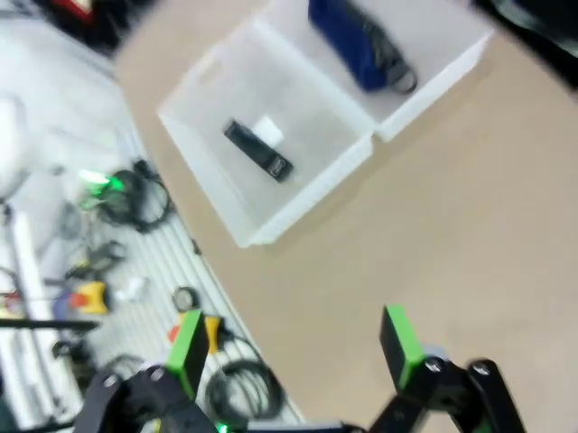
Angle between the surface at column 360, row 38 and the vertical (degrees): 18
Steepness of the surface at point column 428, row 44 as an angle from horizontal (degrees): 1
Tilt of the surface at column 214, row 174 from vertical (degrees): 7
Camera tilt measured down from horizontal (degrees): 65
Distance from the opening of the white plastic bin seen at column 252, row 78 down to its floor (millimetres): 73
